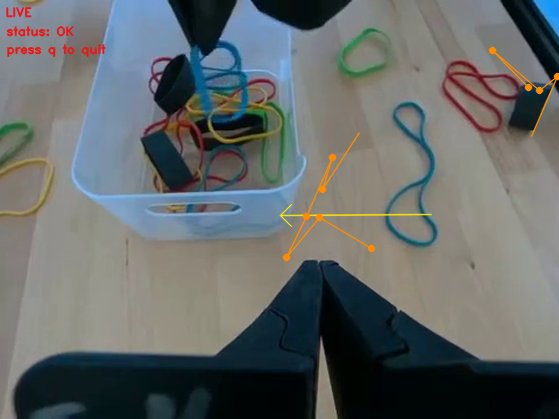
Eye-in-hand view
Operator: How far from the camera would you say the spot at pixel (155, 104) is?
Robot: Approx. 34.6 centimetres
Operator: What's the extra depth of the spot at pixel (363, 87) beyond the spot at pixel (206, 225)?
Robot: Approx. 10.1 centimetres
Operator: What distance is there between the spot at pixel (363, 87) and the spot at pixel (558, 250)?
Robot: Approx. 20.8 centimetres
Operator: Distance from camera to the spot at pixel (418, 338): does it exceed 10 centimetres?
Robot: Nope
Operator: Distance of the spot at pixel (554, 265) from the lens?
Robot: Approx. 27.6 centimetres
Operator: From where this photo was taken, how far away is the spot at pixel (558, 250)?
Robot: Approx. 28.2 centimetres
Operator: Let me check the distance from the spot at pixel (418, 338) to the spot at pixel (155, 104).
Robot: Approx. 33.6 centimetres
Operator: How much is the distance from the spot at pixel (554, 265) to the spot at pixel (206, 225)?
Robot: Approx. 25.3 centimetres
